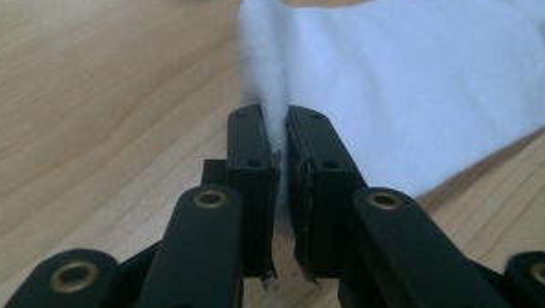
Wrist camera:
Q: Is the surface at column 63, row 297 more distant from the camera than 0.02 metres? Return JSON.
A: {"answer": true}
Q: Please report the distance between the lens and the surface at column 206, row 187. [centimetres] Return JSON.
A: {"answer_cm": 8}
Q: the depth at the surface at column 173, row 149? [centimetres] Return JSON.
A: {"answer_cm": 14}
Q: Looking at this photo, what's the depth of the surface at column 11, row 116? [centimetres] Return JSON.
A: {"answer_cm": 14}
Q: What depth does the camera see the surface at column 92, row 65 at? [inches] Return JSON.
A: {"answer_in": 6}
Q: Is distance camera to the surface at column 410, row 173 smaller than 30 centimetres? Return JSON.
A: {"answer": true}
